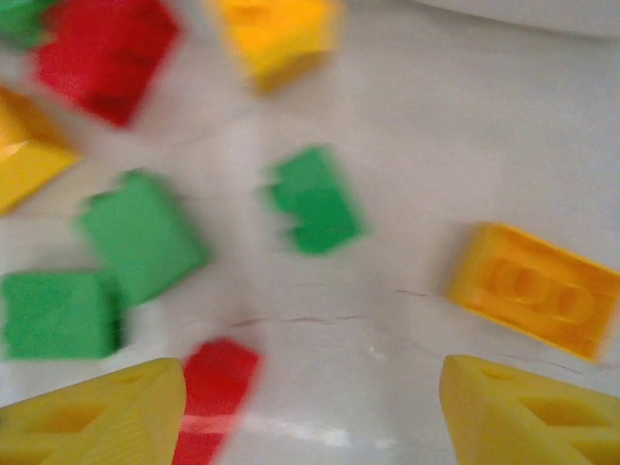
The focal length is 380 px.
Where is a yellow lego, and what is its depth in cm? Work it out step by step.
Position in the image: (515, 280)
Endpoints: (519, 330), (555, 247)
Apparent size = √((555 − 519)² + (330 − 247)²) = 90 px
Physical size ≈ 3.1 cm
Depth = focal length × physical size ÷ apparent size = 380 × 3.1 ÷ 90 = 13.1 cm
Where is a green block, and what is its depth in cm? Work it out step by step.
Position in the image: (140, 232)
Endpoints: (110, 192), (171, 286)
Apparent size = √((171 − 110)² + (286 − 192)²) = 112 px
Physical size ≈ 3.9 cm
Depth = focal length × physical size ÷ apparent size = 380 × 3.9 ÷ 112 = 13.2 cm
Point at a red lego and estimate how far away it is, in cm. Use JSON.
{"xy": [107, 53], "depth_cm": 11.6}
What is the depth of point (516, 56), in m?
0.145
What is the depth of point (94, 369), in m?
0.150
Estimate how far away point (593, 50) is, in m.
0.144
